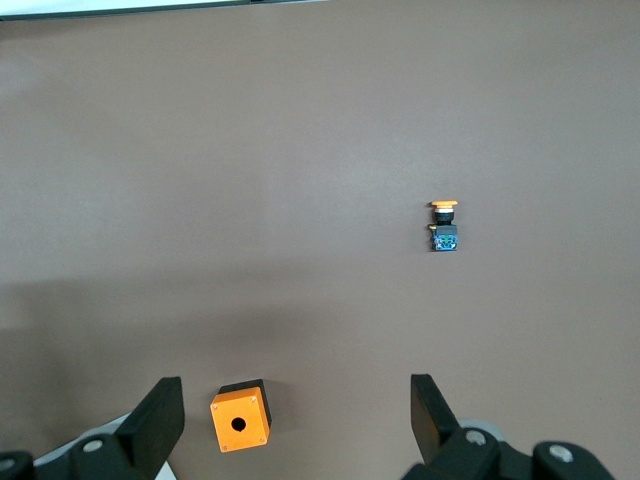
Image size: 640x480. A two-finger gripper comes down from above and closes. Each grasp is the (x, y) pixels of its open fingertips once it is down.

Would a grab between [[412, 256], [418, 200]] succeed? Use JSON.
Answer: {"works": false, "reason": "misses"}

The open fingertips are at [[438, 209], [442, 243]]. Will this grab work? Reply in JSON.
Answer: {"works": false, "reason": "too_narrow"}

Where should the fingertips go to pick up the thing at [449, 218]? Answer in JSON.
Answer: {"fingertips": [[423, 227], [458, 225]]}

